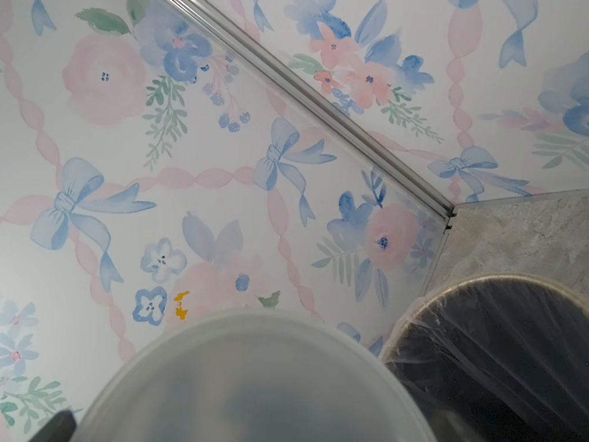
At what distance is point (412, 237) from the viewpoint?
0.90m

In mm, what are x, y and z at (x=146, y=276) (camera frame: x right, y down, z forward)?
(-252, 87, 645)

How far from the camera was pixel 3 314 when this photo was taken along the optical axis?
21.75 inches

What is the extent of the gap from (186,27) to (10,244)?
1.512 ft

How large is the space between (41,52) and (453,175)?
2.543ft

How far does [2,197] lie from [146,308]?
26.8 cm

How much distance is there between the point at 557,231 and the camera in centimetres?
64.8

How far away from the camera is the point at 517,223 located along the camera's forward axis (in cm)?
72.0

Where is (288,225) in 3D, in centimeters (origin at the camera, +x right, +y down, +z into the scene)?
(-1.7, 0.8, 77.4)

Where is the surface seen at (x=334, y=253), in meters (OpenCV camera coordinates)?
(0.078, 0.061, 0.815)

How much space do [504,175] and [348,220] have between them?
294 millimetres

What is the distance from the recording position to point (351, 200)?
2.753 ft

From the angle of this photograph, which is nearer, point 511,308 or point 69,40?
point 511,308

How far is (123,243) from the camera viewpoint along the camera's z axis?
0.63 m

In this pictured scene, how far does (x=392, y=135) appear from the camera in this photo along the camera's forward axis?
0.80 m

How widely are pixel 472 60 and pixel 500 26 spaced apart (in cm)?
6.3

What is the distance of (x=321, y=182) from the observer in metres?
0.81

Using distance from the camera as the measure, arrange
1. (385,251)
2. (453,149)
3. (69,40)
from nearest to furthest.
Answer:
(69,40)
(453,149)
(385,251)

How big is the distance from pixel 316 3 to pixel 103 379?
0.65 metres

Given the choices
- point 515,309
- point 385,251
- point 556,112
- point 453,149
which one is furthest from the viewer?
point 385,251

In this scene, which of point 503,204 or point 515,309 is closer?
point 515,309

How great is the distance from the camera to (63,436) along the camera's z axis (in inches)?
3.26

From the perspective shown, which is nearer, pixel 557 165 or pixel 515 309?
pixel 515 309
